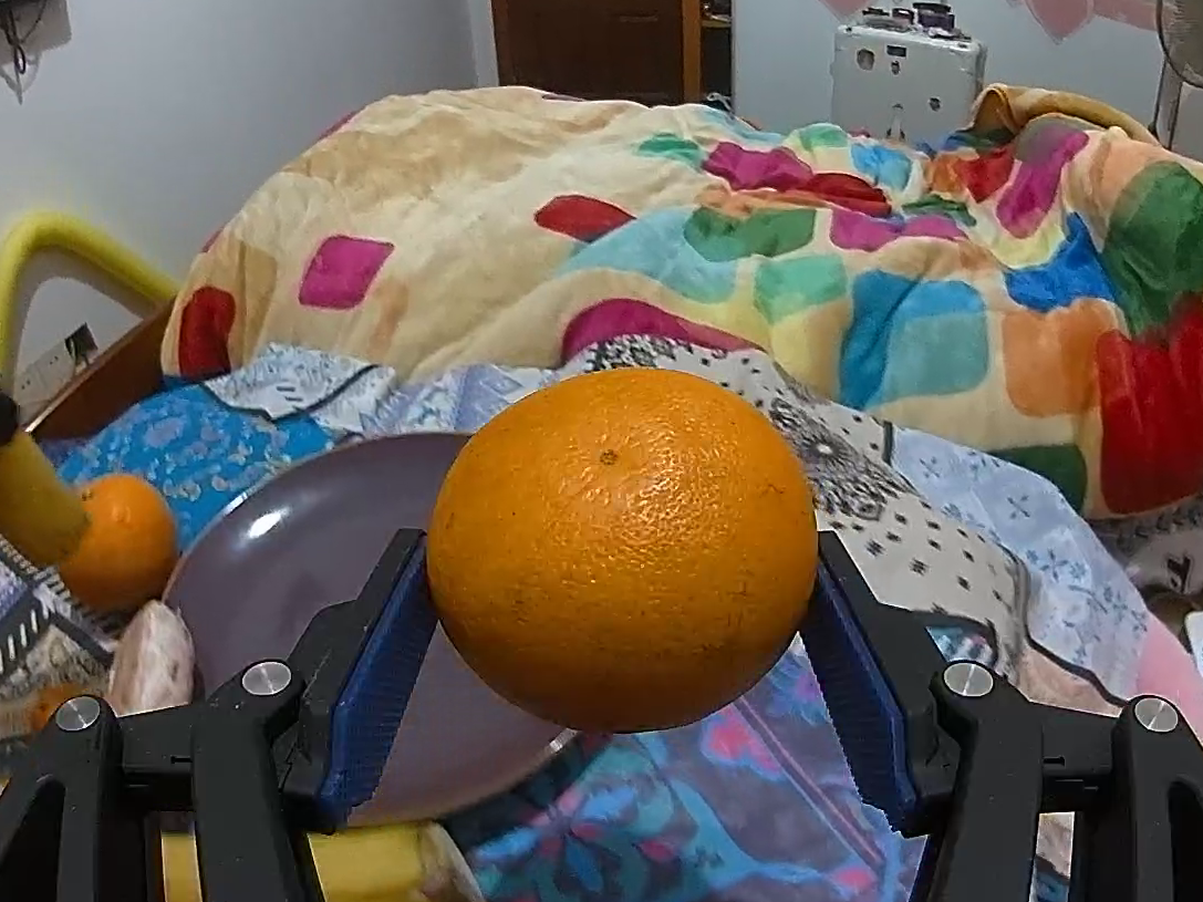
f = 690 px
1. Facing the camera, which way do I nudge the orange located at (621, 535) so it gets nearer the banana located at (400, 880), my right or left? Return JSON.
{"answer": "right"}
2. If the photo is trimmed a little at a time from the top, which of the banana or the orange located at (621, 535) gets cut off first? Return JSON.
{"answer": "the orange"}
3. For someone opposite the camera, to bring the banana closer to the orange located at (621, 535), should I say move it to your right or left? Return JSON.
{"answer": "left"}
